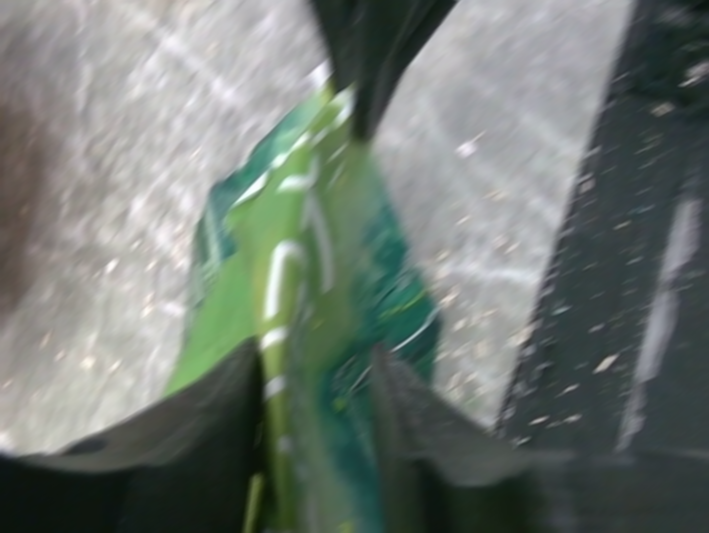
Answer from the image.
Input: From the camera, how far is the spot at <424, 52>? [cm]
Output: From the viewpoint of this photo, the spot at <424, 52> is 38.8 centimetres away.
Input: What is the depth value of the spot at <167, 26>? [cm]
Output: From the lens, the spot at <167, 26> is about 40.6 centimetres away.
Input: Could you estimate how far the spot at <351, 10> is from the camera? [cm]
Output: The distance from the camera to the spot at <351, 10> is 15.5 centimetres.
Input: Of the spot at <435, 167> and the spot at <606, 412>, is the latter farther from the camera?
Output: no
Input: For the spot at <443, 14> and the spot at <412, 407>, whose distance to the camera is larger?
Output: From the camera's viewpoint, the farther of the spot at <443, 14> and the spot at <412, 407> is the spot at <443, 14>.
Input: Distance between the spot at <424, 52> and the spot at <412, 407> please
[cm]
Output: The vector from the spot at <424, 52> to the spot at <412, 407> has a length of 34.5 centimetres.
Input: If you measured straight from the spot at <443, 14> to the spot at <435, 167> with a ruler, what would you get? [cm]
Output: The distance from the spot at <443, 14> to the spot at <435, 167> is 16.4 centimetres.
